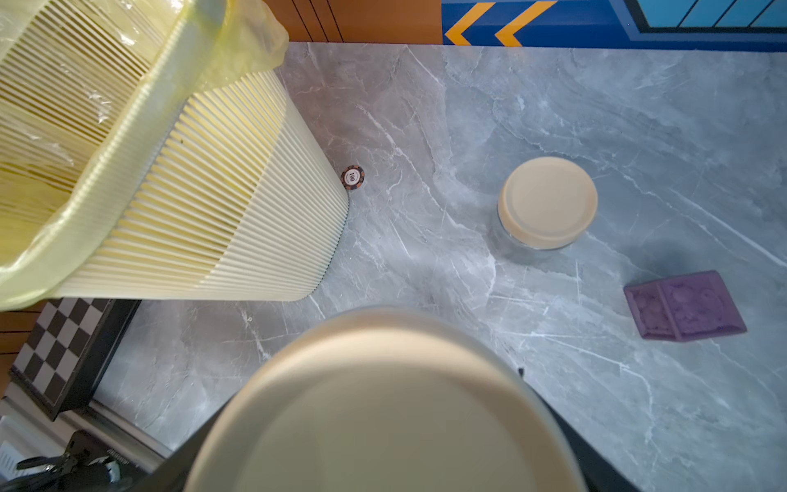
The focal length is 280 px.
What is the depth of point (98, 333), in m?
0.454
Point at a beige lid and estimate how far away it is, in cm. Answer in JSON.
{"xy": [547, 202], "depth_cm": 26.1}
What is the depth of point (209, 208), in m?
0.197
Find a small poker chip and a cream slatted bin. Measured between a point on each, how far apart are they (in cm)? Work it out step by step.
Small poker chip: pixel (353, 175), depth ≈ 45.1 cm
Cream slatted bin: pixel (203, 209), depth ≈ 19.1 cm
Difference across the image ≈ 10.9 cm
Depth difference = 45.1 - 19.1 = 26.0 cm
Distance = sqrt(difference across the image^2 + depth difference^2) = sqrt(10.9^2 + 26.0^2) = 28.2 cm
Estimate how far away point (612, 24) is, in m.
0.395
